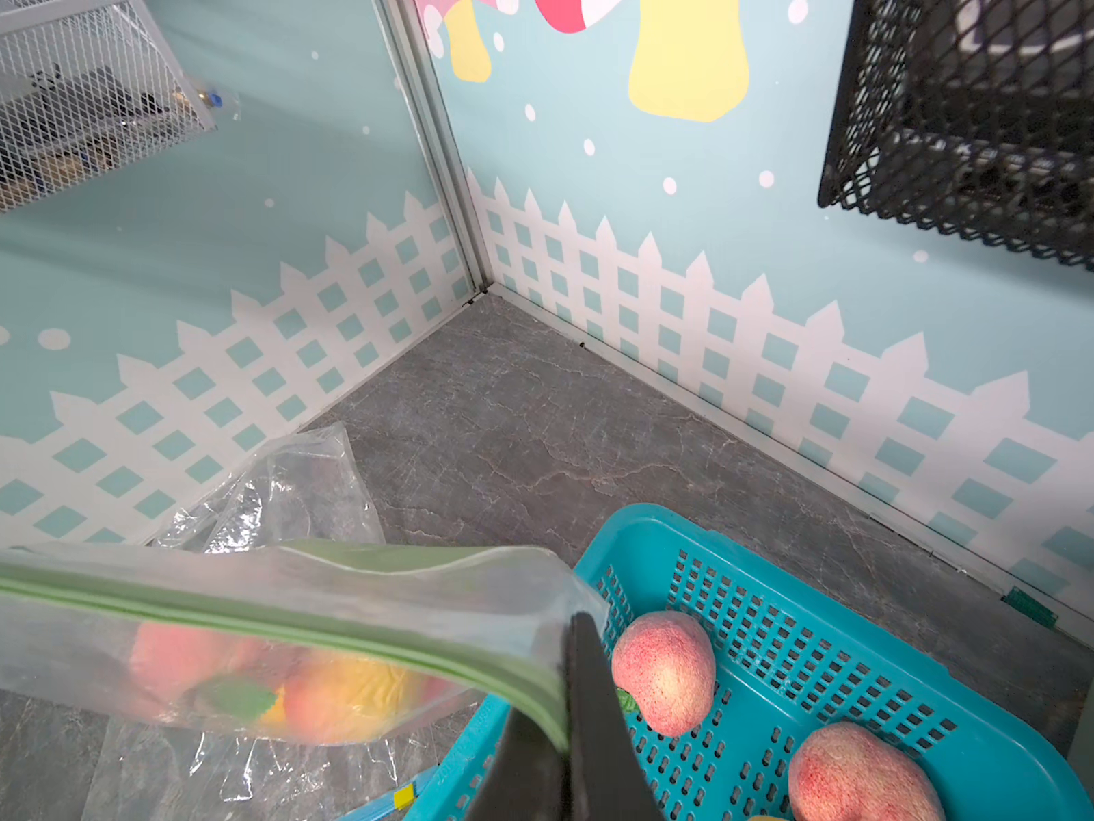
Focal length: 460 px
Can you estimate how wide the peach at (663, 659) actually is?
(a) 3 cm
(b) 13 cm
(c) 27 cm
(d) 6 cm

d

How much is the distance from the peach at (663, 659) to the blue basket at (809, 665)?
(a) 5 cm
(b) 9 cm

b

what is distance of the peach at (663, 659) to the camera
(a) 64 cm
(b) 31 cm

b

